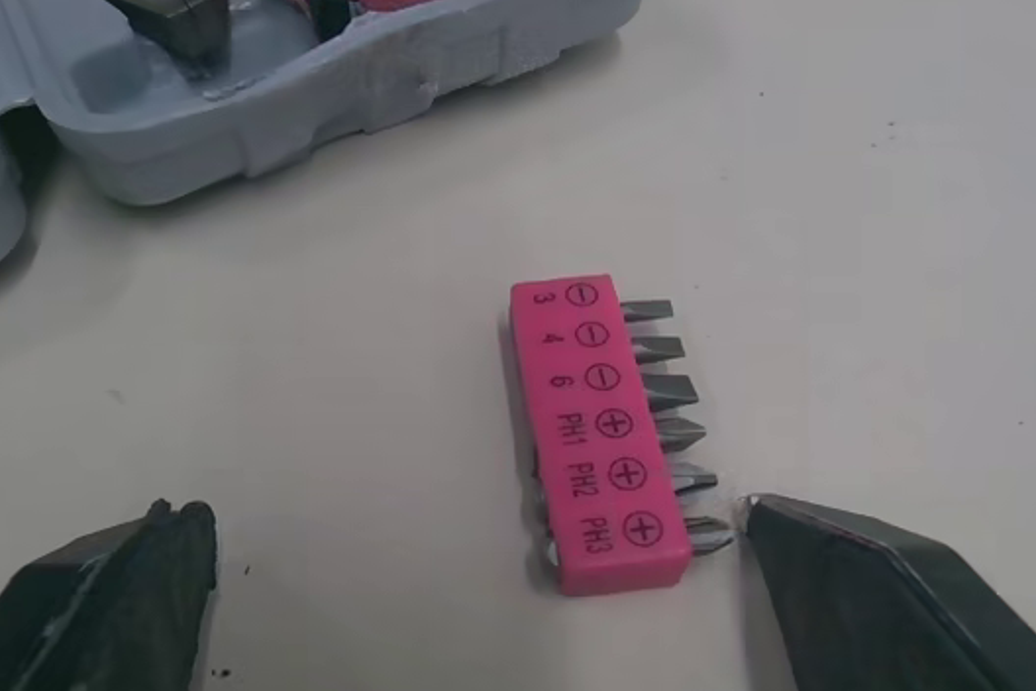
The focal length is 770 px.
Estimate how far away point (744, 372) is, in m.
0.111
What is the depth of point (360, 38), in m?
0.127
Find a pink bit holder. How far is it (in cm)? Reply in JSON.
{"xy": [591, 440], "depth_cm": 10.0}
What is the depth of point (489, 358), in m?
0.116
